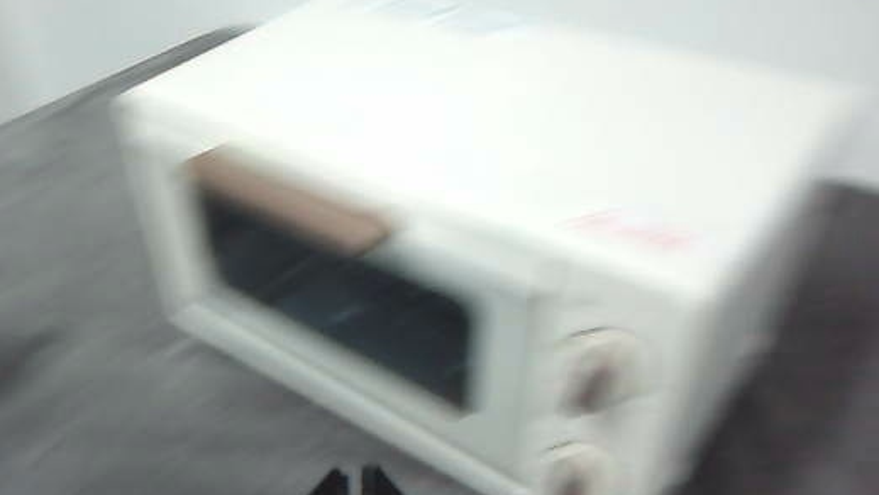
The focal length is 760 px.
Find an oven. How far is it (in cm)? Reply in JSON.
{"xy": [473, 244], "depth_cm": 35.3}
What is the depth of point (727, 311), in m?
0.327
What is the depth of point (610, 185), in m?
0.353
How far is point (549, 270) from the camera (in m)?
0.331
